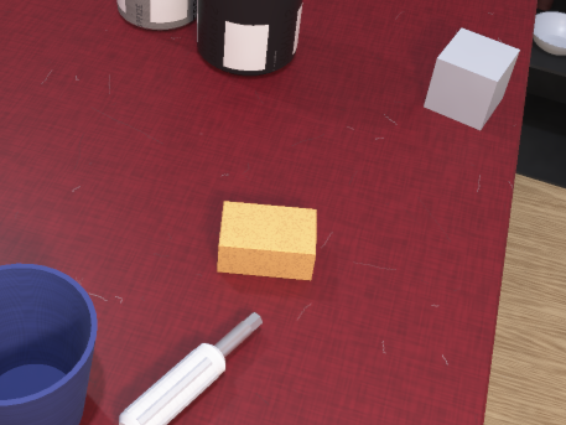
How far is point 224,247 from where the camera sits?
53.2cm

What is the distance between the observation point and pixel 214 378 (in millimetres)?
484

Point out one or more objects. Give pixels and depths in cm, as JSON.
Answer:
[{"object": "box", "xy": [268, 240], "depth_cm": 53.7}, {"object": "screwdriver", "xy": [181, 384], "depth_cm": 46.8}]

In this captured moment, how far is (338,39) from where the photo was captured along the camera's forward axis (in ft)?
2.41

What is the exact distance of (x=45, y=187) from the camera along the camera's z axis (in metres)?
0.59

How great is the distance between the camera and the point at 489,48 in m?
0.66

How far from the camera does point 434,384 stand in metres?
0.51
